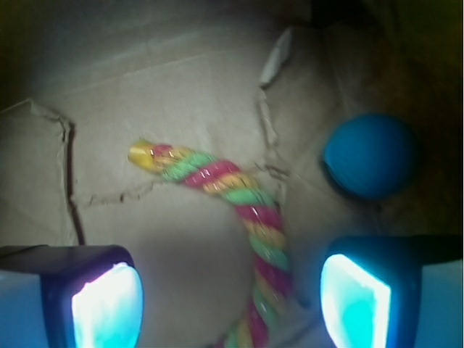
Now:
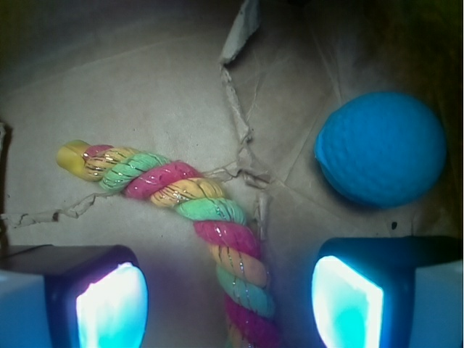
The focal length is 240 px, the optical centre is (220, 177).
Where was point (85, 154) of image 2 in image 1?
[152, 153]
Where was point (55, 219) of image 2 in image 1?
[121, 200]
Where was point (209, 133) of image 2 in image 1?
[243, 134]
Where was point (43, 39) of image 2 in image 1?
[97, 44]
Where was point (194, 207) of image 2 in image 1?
[238, 195]
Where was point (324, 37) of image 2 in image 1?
[338, 57]
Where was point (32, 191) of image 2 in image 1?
[99, 178]
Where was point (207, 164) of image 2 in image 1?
[242, 160]
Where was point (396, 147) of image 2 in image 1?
[386, 158]
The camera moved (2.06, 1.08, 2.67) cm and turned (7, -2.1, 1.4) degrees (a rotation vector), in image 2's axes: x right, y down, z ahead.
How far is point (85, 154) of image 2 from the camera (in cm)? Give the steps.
Match in image 1: (152, 153)
Lens distortion: small
With the camera's turn undone = (152, 153) rotated by (-7, 2.1, -1.4) degrees = (161, 184)
Disparity in x = 161 - 85 = 76 px
Pixels from centre = 161 - 220 = -59 px
Depth = (focal length × move right - pixels from centre × move ahead) / disparity = (240 × 2.06 - (-59) × 2.67) / 76 = (494.4 - (-157.53)) / 76 = 651.93 / 76 = 8.6 cm
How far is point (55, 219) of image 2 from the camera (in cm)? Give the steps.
Match in image 1: (121, 200)
Lens distortion: too large to triangulate
Depth by eye ≈ 9.2 cm
